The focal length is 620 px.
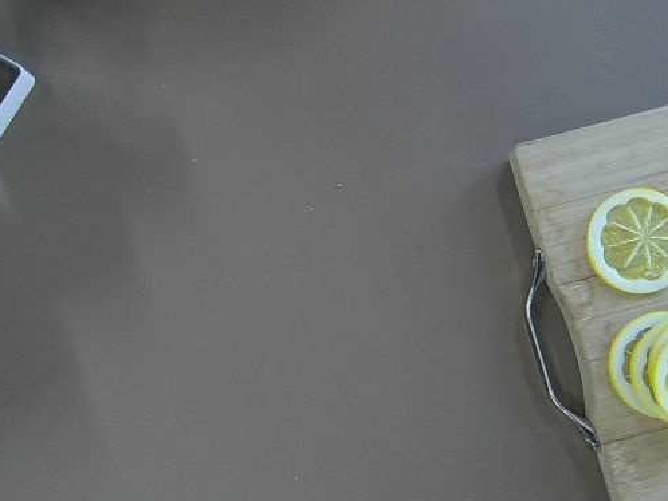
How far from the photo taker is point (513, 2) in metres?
0.394

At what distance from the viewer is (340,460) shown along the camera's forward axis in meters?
0.351

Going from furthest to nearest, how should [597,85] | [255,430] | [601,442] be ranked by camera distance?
[597,85], [255,430], [601,442]

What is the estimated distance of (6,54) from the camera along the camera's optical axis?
41.0 cm

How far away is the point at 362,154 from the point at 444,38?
3.55 inches

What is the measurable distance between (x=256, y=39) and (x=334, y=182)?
106 mm

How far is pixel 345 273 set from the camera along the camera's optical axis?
0.370m

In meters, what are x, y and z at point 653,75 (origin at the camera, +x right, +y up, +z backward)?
(0.194, 0.106, -0.380)

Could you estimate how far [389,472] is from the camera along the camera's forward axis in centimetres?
34.8

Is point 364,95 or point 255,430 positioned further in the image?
point 364,95

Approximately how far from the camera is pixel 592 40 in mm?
386

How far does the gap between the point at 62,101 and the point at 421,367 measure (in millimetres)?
278

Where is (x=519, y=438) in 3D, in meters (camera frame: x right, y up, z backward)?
(0.105, -0.107, -0.347)

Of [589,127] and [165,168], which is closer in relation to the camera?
[589,127]

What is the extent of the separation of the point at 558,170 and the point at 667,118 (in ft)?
0.231

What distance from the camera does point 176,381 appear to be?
1.199ft

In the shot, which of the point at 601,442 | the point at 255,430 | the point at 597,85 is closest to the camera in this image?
the point at 601,442

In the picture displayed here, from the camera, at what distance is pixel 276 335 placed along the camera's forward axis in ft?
1.203

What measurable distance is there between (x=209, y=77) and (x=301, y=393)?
204 millimetres

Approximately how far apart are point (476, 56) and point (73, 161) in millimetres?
258

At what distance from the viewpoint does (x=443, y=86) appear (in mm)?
387

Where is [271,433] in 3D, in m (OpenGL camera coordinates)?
(-0.036, -0.106, -0.357)

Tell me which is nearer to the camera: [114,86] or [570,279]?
[570,279]
